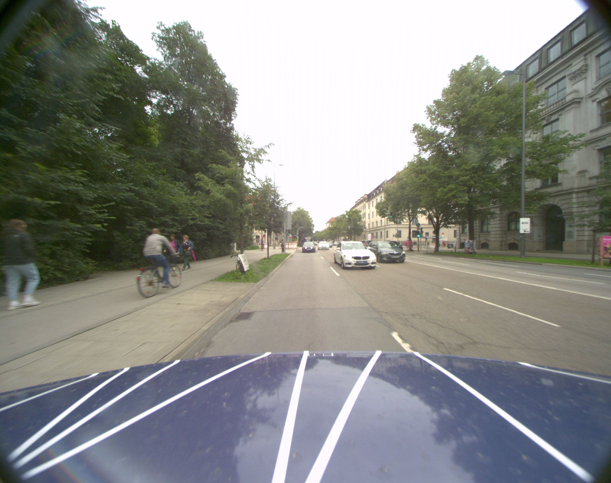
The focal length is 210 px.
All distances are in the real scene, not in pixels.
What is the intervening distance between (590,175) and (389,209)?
63.6ft

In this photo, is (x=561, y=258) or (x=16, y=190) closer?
(x=16, y=190)

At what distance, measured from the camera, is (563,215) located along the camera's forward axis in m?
20.9

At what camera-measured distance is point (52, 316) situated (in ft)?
14.3

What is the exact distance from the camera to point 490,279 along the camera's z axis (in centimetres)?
924

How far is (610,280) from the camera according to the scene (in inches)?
384

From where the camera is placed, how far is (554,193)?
71.4 ft

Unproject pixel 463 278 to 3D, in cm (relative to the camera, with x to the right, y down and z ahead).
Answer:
(683, 151, 935)

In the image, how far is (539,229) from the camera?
23.7 meters

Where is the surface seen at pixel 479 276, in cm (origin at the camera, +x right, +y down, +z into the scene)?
(811, 152, 1009)

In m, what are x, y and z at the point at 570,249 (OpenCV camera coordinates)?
(25.12, 0.56, 20.44)

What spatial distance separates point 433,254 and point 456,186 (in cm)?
1170

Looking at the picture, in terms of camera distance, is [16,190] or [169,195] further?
[169,195]

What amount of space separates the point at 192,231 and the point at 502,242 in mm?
35789

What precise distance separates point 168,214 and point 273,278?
7391 millimetres

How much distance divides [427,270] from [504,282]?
11.7 ft

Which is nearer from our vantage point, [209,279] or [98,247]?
[209,279]

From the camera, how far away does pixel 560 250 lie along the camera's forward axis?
22276 millimetres

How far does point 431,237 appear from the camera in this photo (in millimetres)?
65771

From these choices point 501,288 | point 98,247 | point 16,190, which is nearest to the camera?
point 16,190

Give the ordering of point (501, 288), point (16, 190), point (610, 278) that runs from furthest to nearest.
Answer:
point (610, 278), point (501, 288), point (16, 190)

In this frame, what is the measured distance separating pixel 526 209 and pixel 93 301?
2847cm

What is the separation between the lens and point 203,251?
15.4 metres
